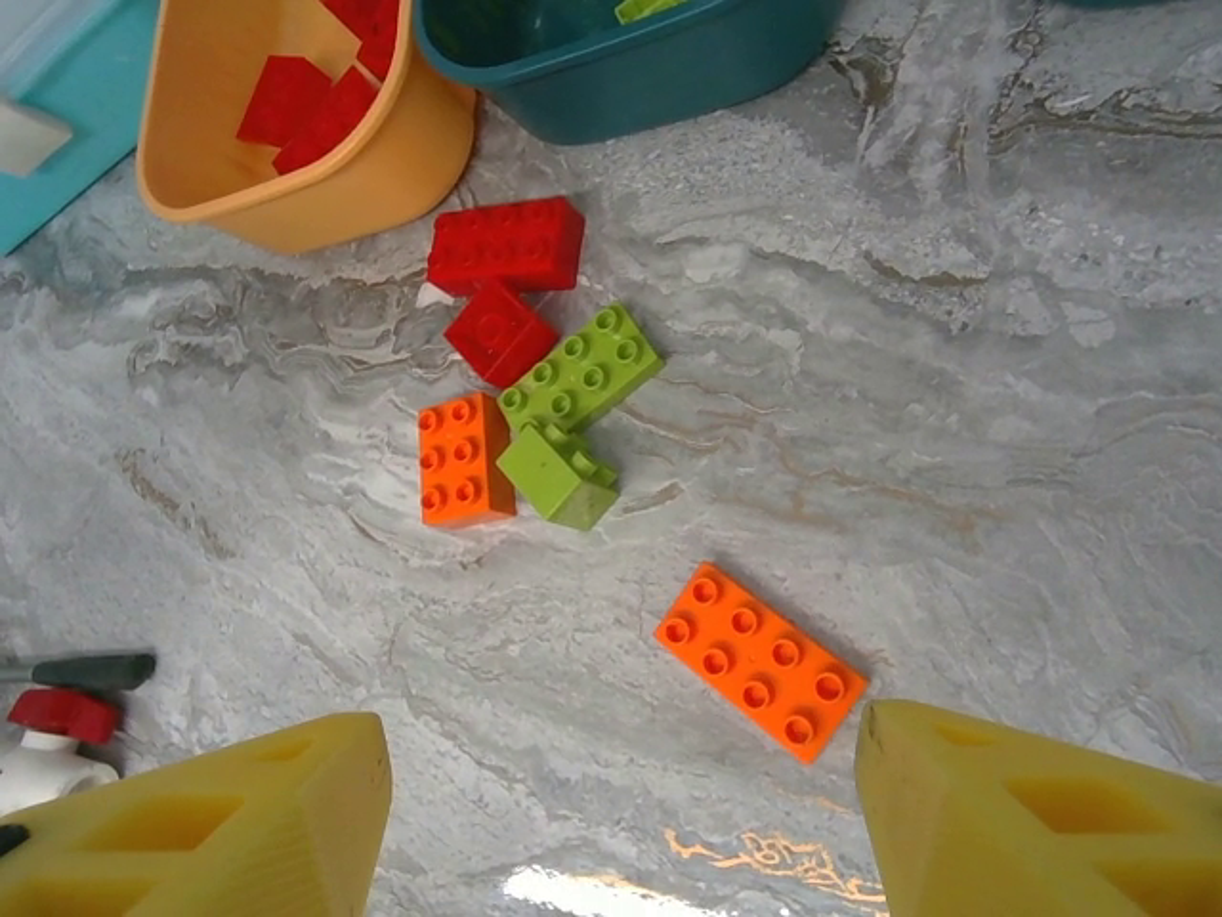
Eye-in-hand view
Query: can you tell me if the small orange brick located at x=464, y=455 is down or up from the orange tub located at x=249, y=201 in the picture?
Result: down
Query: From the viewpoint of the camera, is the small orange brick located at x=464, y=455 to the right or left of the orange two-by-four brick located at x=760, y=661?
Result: left
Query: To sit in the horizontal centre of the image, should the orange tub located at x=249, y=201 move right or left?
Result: right
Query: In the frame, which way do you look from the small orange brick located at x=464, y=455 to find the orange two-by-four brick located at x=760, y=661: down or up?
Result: down
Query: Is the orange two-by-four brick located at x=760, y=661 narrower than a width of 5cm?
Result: yes
